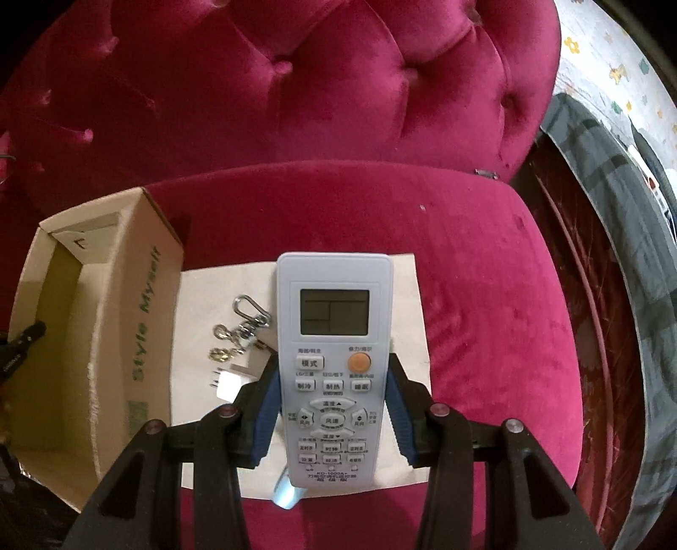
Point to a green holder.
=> Can't see any green holder
